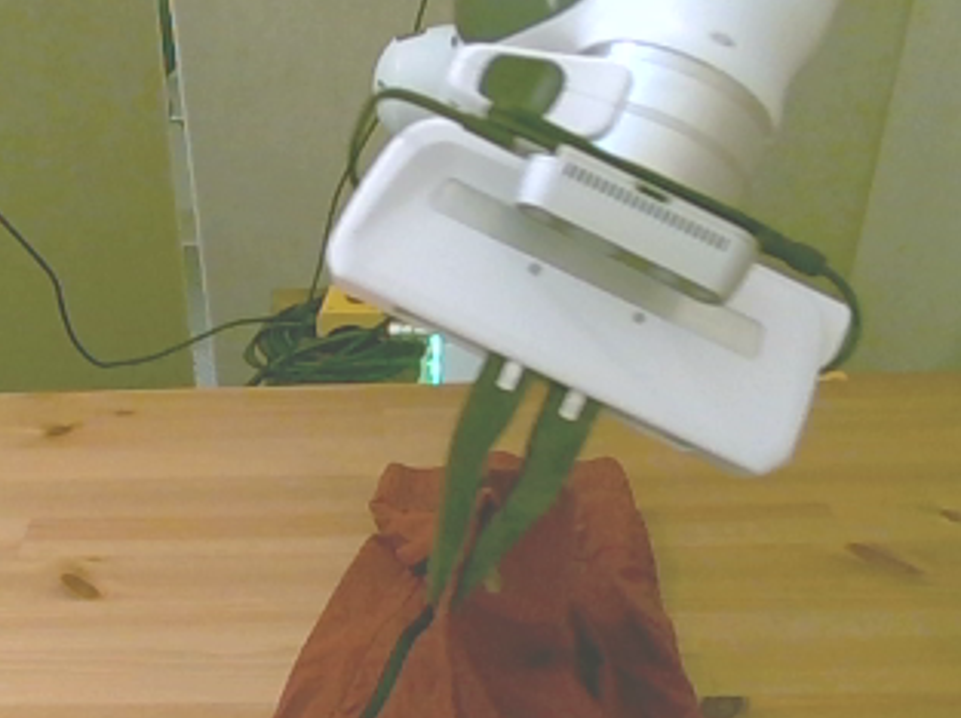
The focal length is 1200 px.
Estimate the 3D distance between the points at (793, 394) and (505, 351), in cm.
11.5
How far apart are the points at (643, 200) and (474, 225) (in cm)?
6.5
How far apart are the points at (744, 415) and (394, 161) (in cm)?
17.1
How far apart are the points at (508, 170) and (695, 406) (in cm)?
11.9
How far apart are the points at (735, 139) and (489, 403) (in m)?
0.137
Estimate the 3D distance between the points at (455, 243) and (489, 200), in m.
0.023
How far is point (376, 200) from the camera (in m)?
0.473
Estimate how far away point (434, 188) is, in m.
0.477
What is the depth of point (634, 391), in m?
0.475
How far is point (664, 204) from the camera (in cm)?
46.6
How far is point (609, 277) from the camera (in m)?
0.479
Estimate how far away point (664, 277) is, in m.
0.479
